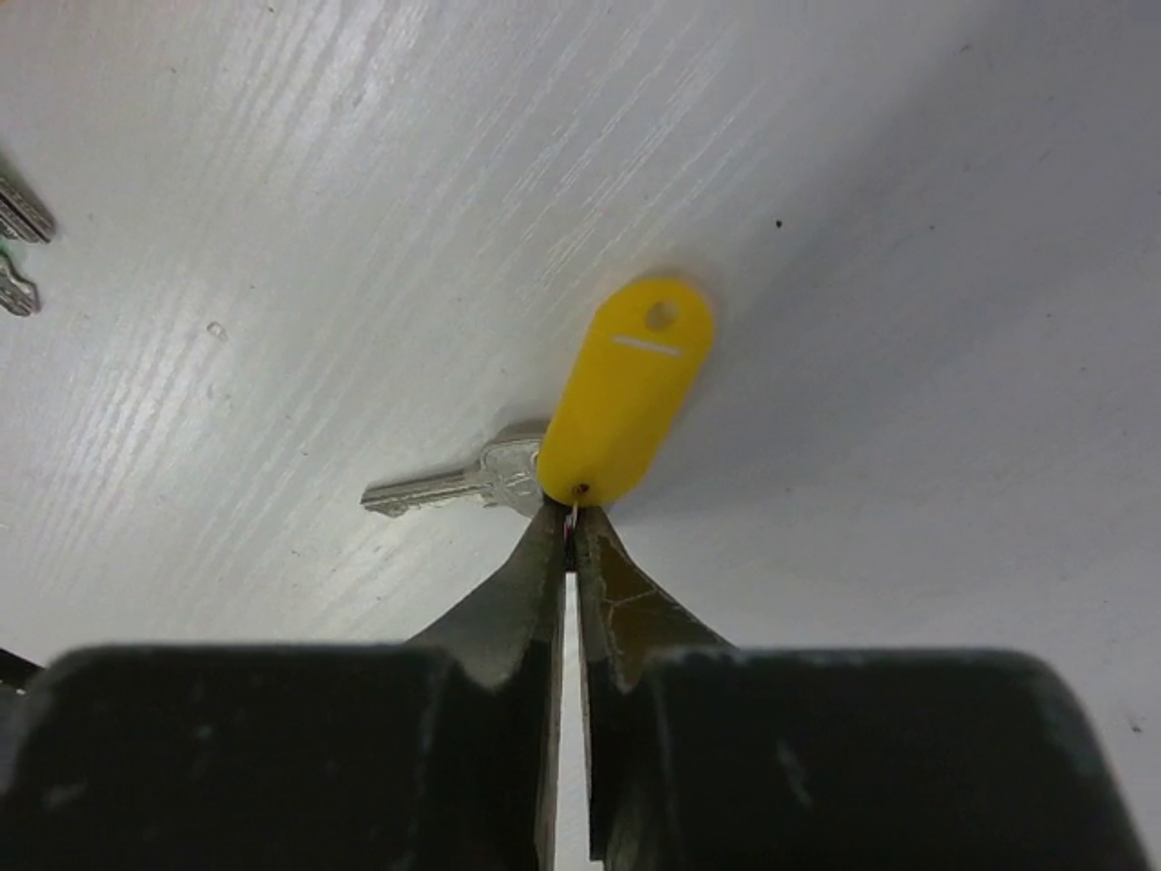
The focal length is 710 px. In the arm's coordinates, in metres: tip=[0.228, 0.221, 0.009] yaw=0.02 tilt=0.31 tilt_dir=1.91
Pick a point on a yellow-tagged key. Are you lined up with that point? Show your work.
Yellow-tagged key: at (650, 334)
Where the gripper would land: (573, 509)
Error right in the image ≈ 0.014 m
Error up in the image ≈ 0.045 m
Image right, in the arm's axes = (cos(yaw), sin(yaw)) = (cos(0.02), sin(0.02)) = (1.000, 0.020)
Image up, in the arm's axes = (-sin(yaw), cos(yaw)) = (-0.020, 1.000)
Move = error right × image right + error up × image up = 0.014 × (1.000, 0.020) + 0.045 × (-0.020, 1.000) = (0.013, 0.045) m
New position = tip + move = (0.228, 0.221) + (0.013, 0.045) = (0.241, 0.266) m
Distance to move = √(0.013² + 0.045²) = 0.047 m
Lined up (within 0.02 m)? 0.047 ≥ 0.02, so no
